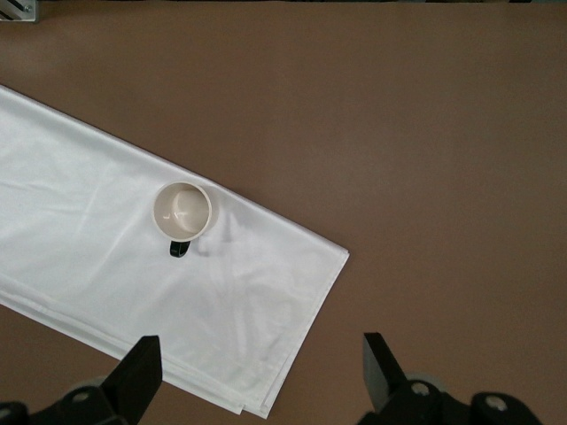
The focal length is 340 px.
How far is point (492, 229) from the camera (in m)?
0.605
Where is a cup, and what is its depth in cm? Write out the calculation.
Position in the image: (182, 214)
Edge pixels: (169, 184), (195, 237)
Apparent size = sqrt((195 - 169)^2 + (237 - 184)^2) = 59 px
Actual size: about 10.1 cm
Depth = focal length * actual size / apparent size = 340 * 10.1 / 59 = 58.2 cm
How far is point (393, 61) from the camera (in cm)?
60.2
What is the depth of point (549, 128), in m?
0.600
